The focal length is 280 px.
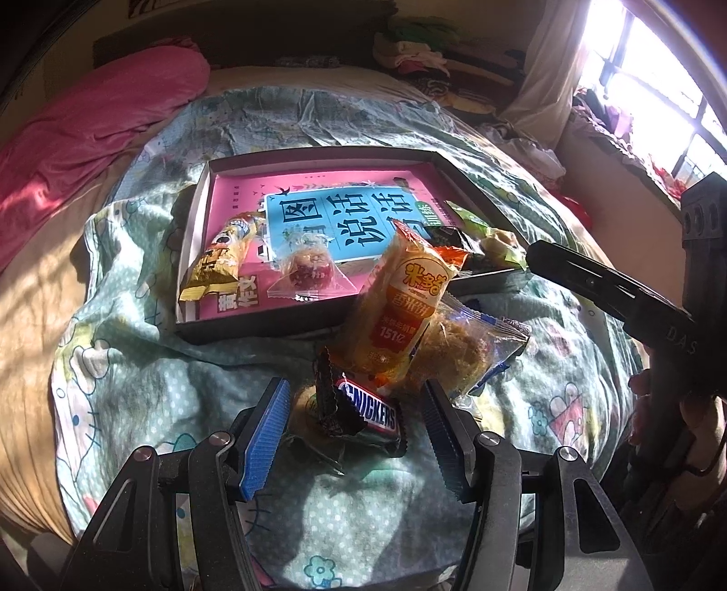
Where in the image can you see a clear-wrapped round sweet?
(309, 268)

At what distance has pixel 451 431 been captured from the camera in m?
0.082

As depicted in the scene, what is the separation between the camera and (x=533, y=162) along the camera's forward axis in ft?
3.456

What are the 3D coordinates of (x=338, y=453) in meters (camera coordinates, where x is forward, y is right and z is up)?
(0.138, -0.011, -0.077)

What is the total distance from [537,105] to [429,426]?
191.4 cm

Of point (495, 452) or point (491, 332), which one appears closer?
point (495, 452)

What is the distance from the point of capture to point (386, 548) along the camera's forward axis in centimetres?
12.3

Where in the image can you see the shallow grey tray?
[196,255]

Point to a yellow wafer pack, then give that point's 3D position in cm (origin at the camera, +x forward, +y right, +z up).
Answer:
[218, 266], at (15.7, -8.6, 2.8)

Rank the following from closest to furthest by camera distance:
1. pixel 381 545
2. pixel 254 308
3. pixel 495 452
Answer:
pixel 495 452, pixel 381 545, pixel 254 308

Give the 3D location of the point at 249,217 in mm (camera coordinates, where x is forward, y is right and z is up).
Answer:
(214, -91, 78)

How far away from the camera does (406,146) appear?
1.398 ft

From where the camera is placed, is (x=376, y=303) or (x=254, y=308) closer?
(x=376, y=303)

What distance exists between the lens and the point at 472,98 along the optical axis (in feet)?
4.033

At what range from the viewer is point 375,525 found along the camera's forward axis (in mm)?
129

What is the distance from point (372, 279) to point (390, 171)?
0.782ft

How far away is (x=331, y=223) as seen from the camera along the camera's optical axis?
25.3 cm

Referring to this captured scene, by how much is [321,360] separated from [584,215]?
161.3 cm

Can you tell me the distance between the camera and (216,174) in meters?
0.267

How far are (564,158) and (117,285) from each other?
6.535 ft

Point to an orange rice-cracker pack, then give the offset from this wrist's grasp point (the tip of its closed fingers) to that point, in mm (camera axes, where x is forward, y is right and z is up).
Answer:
(404,309), offset (22, 25, 36)
